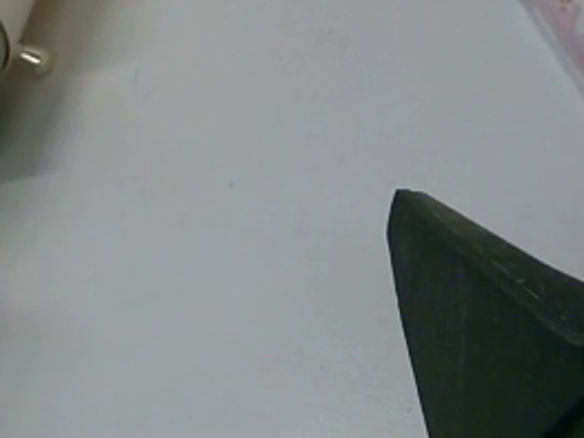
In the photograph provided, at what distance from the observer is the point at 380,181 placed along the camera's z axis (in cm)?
48.7

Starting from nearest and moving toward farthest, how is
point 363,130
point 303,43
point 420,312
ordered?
point 420,312 → point 363,130 → point 303,43

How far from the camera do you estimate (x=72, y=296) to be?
574 mm

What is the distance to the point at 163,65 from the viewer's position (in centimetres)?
64.3

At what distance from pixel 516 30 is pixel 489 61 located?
0.02 metres

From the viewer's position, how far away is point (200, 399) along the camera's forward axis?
0.48 meters

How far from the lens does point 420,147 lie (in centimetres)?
48.4

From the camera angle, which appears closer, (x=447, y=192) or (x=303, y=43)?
(x=447, y=192)

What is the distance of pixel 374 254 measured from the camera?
46.7 cm

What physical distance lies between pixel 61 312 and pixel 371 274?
223mm

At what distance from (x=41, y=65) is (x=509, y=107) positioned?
0.43 metres

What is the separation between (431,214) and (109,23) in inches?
24.75

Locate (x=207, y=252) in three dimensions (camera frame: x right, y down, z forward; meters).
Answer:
(-0.051, 0.019, 0.530)

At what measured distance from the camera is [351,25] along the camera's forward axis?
556mm

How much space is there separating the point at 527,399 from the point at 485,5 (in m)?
0.44

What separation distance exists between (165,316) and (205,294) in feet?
0.10

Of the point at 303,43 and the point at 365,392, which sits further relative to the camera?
the point at 303,43

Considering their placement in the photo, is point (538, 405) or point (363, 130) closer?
point (538, 405)

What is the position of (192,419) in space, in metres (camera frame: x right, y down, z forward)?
(-0.054, 0.105, 0.479)

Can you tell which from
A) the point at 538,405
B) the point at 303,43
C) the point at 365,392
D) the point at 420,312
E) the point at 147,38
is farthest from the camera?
the point at 147,38

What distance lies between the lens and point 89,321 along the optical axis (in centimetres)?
55.5

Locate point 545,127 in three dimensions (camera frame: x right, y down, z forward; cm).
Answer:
(12.4, -4.6, 44.9)

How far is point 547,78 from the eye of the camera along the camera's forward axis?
461mm
